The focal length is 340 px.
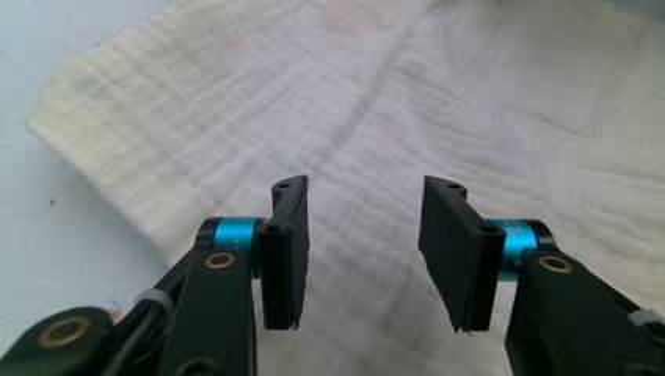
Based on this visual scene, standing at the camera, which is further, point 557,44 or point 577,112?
point 557,44

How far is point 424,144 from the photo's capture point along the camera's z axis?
0.489 feet

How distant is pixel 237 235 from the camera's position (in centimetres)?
8.1

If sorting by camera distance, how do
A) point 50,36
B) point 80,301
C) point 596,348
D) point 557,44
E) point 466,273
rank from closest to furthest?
1. point 596,348
2. point 466,273
3. point 80,301
4. point 50,36
5. point 557,44

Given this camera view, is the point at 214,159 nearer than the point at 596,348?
No

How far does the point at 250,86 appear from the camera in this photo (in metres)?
0.159

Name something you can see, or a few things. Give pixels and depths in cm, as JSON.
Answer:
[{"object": "cloth", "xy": [439, 108], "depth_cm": 16.1}]

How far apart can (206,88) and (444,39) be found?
131 millimetres

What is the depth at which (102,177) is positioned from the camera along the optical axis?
128 mm

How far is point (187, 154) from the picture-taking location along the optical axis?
0.137 meters

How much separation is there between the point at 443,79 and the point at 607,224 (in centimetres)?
9.6

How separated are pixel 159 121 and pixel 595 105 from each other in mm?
209

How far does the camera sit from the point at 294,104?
0.510ft

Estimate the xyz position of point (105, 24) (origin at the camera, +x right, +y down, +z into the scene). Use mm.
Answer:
(-118, -85, 175)

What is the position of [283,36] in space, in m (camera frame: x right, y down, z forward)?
(-0.026, -0.081, 0.180)

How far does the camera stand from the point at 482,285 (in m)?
0.070

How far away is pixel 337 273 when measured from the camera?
0.116m

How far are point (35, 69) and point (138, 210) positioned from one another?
0.318 ft
